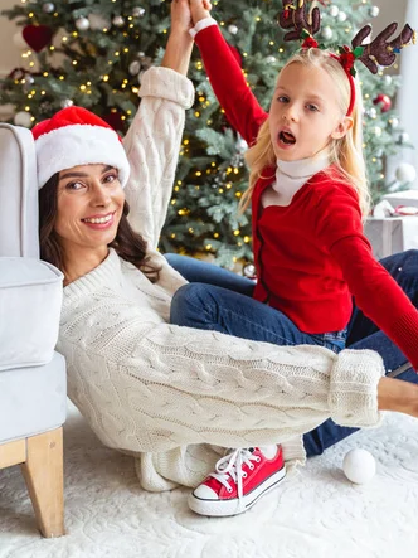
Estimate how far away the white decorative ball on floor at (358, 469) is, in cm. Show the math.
Opposite edges: (358, 448), (358, 485)
True size: about 7.5 cm
Size in the image = 485 - 448 = 37 px
Focal length: about 850 px
Depth = focal length * true size / size in the image = 850 * 7.5 / 37 = 172.3 cm
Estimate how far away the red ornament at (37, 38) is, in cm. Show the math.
Opposite edges: (21, 34), (53, 34)
True size: about 12.3 cm
Size in the image = 53 - 21 = 32 px
Depth = focal length * true size / size in the image = 850 * 12.3 / 32 = 326.7 cm
